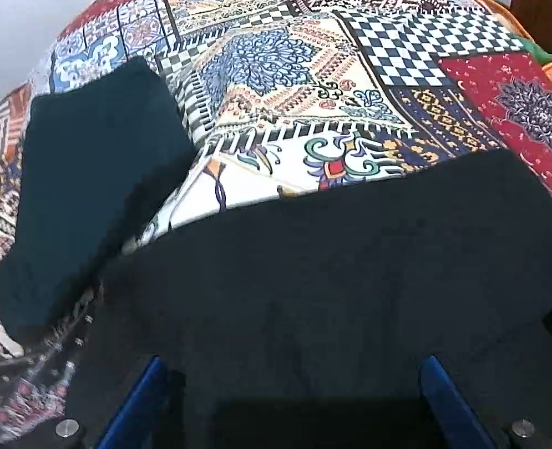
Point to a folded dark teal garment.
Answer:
(93, 174)

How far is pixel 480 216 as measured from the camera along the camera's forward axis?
0.445 feet

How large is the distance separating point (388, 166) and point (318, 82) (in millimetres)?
115

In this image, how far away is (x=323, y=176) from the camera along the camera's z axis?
7.64 inches

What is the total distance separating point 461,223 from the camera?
0.134 meters

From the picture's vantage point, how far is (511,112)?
0.899 feet

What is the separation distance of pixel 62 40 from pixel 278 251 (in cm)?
61.0

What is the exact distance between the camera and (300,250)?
13.2 centimetres

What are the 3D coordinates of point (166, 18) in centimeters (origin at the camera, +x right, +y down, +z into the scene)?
(-17.2, -32.7, 44.5)

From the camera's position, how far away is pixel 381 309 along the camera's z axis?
0.376 feet

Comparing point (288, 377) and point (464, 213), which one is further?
point (464, 213)

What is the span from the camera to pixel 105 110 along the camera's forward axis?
1.146 ft

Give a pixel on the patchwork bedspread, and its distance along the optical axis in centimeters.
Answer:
(304, 52), 29.1 centimeters

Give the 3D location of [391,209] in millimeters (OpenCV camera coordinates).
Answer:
(49, -7, 140)

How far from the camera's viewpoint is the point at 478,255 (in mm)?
124

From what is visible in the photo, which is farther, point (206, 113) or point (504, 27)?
point (504, 27)

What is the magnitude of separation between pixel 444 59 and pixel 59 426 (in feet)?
1.383

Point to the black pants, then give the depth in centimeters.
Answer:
[348, 263], 12.6 centimeters

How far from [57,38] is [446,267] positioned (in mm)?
699

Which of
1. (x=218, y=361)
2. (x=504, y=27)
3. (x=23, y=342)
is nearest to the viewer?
(x=218, y=361)
